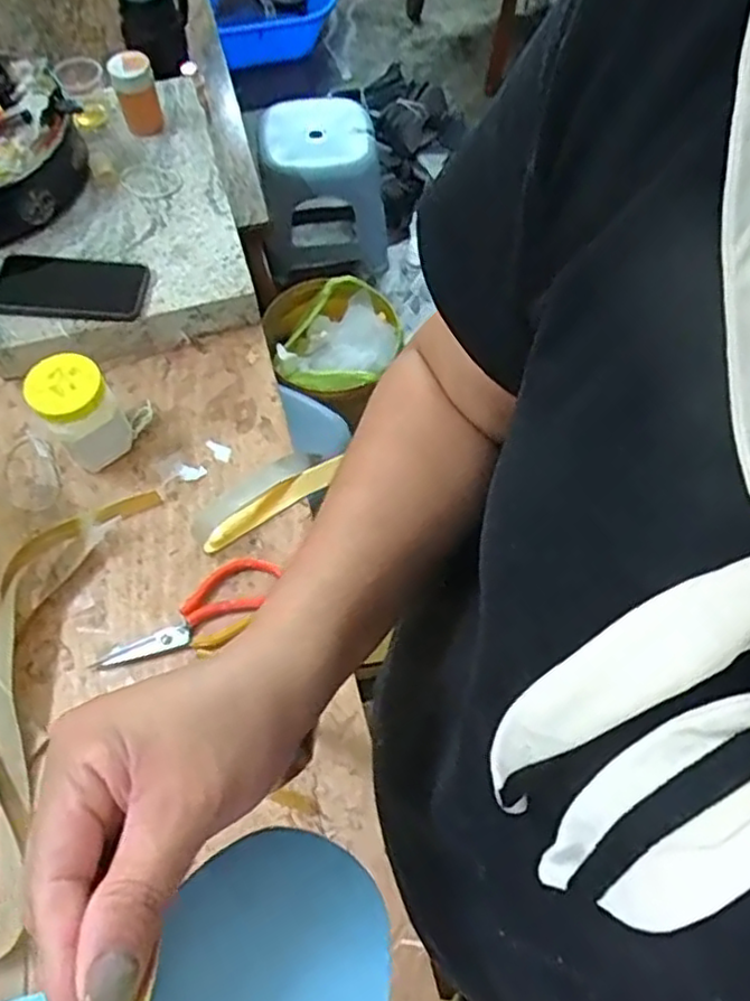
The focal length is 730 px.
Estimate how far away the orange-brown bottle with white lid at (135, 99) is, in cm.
90.8
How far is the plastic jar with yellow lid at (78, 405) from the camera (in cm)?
73.9
